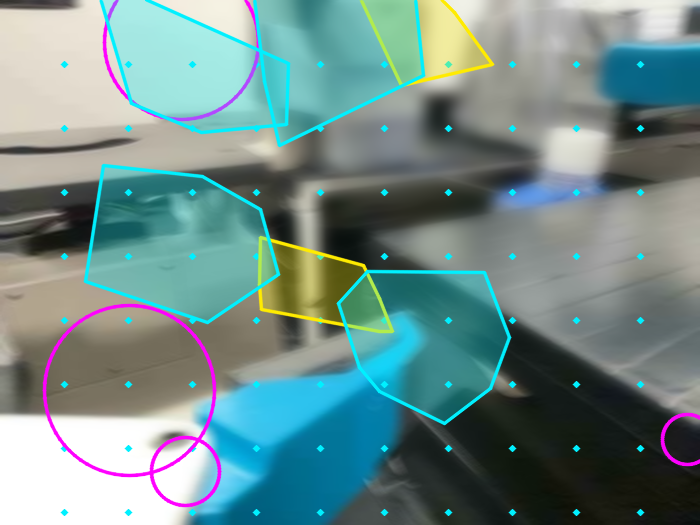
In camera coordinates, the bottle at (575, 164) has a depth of 32.6 centimetres.
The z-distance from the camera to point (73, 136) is 33.7 centimetres.
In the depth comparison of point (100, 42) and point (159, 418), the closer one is point (159, 418).
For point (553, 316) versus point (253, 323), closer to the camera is point (553, 316).
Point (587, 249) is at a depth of 21.8 centimetres.
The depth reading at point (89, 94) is 78.1 centimetres.
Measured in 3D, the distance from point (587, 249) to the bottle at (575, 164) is 13.2 centimetres.
